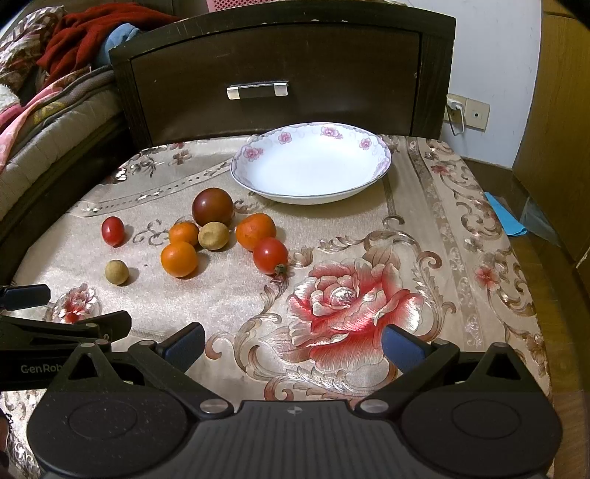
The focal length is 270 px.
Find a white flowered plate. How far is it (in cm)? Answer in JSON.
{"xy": [306, 163], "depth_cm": 32.8}
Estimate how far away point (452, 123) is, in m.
0.636
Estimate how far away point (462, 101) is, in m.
0.583
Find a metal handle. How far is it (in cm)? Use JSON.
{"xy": [265, 88], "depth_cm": 32.7}
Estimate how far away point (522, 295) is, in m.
0.175
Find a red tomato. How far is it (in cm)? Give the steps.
Location: (271, 255)
Edge pixels: (270, 237), (270, 274)
Apparent span = 274 − 237 = 37 px
Real span ≈ 3.0 cm
Distance = focal length × real span / apparent span = 270 × 3.0 / 37 = 21.9 cm
